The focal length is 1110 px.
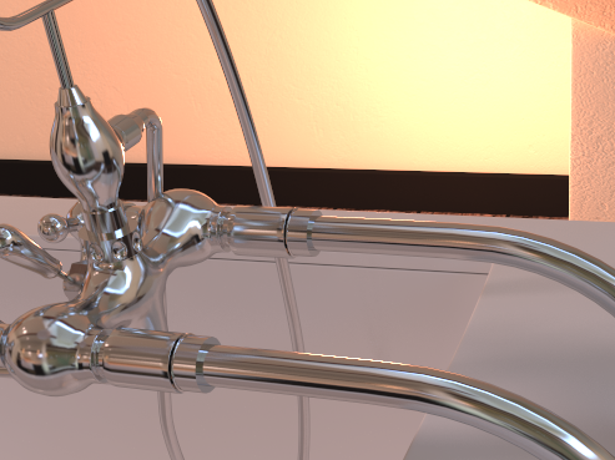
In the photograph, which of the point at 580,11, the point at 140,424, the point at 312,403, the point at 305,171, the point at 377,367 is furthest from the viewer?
the point at 305,171

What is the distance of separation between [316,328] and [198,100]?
180cm

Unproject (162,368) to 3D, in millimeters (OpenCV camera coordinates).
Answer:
(-71, 68, 539)

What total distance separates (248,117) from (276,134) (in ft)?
6.41

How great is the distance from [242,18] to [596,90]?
1.03m

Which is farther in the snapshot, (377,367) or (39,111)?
(39,111)

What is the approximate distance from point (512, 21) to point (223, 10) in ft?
2.18

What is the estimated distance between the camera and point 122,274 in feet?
2.03

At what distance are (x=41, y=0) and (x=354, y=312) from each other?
6.58 feet

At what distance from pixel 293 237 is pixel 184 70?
6.99ft

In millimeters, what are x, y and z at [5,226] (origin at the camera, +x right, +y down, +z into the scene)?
(-159, -2, 586)

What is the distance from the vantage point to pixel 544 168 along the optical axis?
2.54m

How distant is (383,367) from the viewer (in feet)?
1.67

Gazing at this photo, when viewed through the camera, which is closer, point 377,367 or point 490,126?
point 377,367

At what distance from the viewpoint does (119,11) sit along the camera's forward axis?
8.94ft

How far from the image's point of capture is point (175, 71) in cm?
275

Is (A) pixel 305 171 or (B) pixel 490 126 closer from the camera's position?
(B) pixel 490 126

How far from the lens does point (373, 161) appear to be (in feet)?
8.79

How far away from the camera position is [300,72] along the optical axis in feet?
8.65

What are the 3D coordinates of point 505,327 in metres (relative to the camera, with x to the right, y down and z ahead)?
(0.15, 0.07, 0.83)

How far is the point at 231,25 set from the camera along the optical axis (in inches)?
104

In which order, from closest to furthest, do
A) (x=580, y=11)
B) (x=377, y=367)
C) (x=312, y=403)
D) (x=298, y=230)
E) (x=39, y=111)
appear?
(x=377, y=367)
(x=298, y=230)
(x=312, y=403)
(x=580, y=11)
(x=39, y=111)

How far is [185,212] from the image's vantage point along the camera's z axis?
26.9 inches
